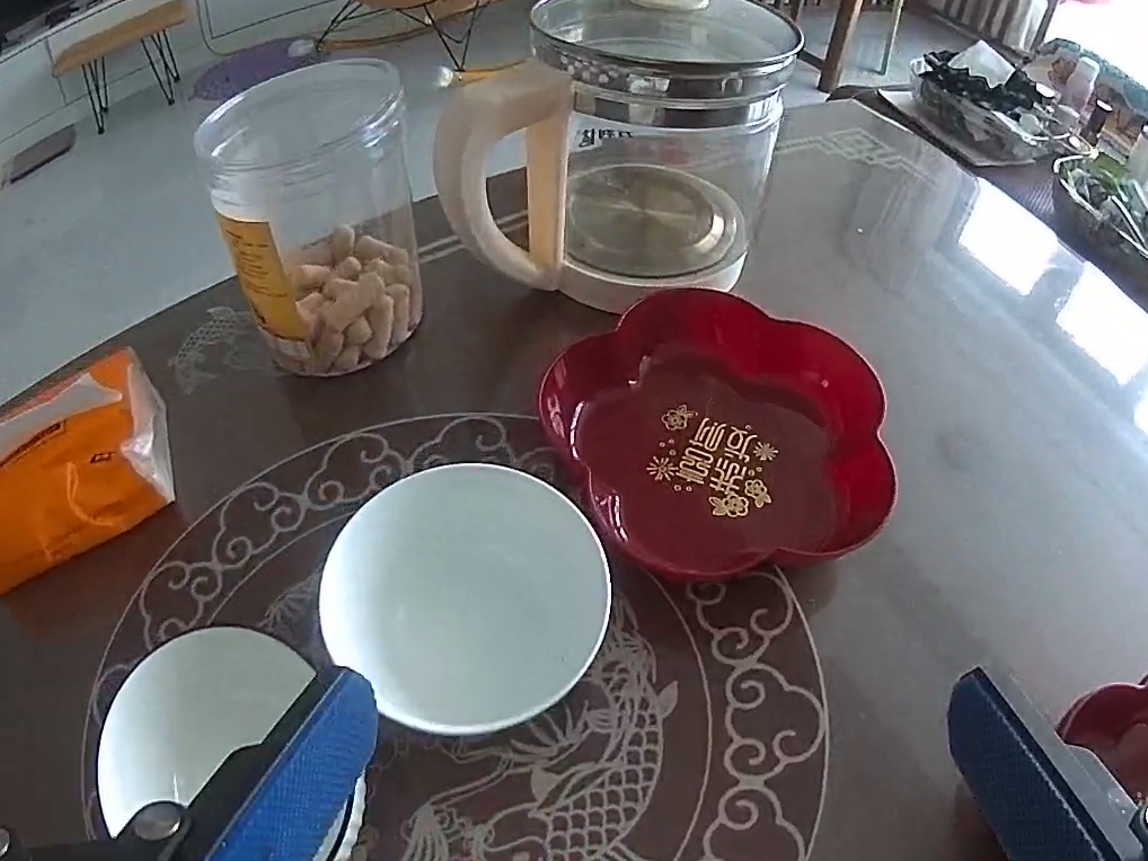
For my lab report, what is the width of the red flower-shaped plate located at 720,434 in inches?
About 6.7 inches.
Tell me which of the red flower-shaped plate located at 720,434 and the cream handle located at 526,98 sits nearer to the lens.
The cream handle.
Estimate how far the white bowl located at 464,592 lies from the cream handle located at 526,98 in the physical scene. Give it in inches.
About 9.3 inches.
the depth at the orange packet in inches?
About 10.3 inches.
